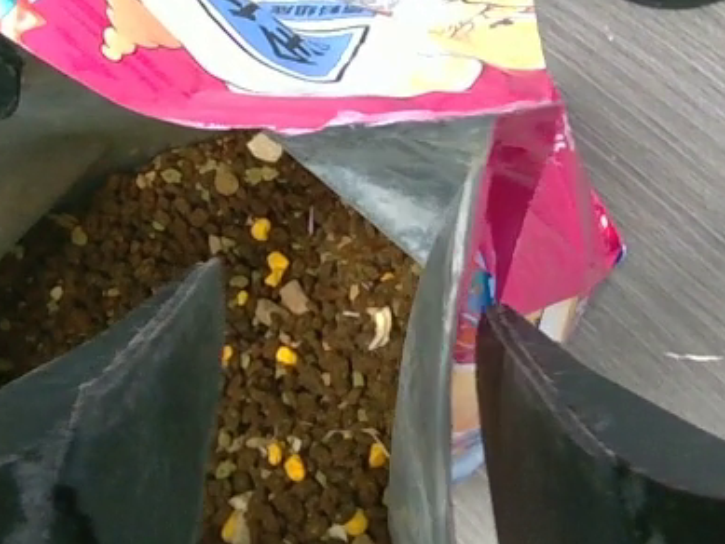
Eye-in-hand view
range pixel (x=643, y=310) to the kibble located at (x=289, y=317): 18 centimeters
pixel (x=224, y=92) ↔ pixel (x=651, y=176) distance: 32 centimeters
the kibble located at (x=289, y=317) z-depth: 33 centimeters
closest between pixel (x=112, y=256) and pixel (x=224, y=92): pixel (x=224, y=92)
pixel (x=651, y=176) camera range: 41 centimeters
